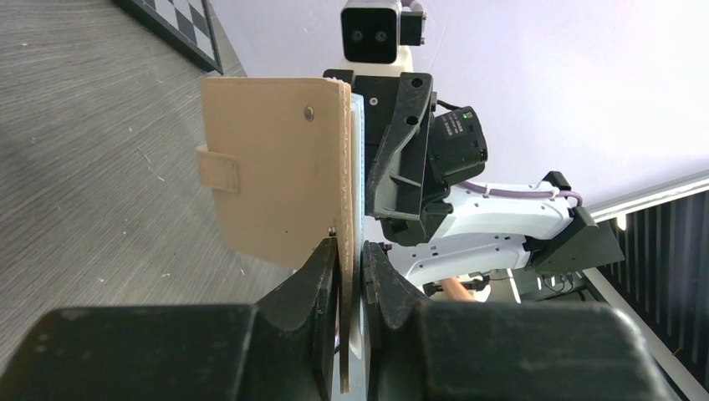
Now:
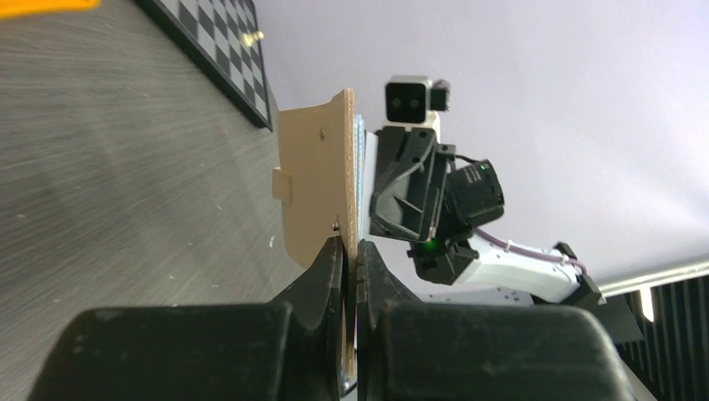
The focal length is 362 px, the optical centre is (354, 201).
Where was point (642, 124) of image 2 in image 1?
[644, 35]
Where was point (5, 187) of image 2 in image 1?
out of view
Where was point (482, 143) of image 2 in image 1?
[466, 69]
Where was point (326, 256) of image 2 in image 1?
on the gripper
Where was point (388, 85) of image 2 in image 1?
[345, 11]
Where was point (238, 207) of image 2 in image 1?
[188, 173]
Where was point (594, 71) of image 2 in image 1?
out of view
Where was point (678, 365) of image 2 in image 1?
[644, 268]
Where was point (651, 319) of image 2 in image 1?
[624, 229]
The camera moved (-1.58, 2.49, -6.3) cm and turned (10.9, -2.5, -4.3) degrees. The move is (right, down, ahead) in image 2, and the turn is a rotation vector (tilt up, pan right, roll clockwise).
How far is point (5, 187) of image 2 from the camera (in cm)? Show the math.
Same point in image 1: out of view, so can't triangulate
Depth by eye ≈ 20.2 cm
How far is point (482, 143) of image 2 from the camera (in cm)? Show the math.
Same point in image 1: (466, 69)
Lens distortion: small
Without the rotation = (466, 69) rotated by (-10.9, 2.5, 4.3) degrees = (485, 150)
Parallax in y = 150 - 143 = 7 px, too small to triangulate
Depth by eye ≈ 77.1 cm
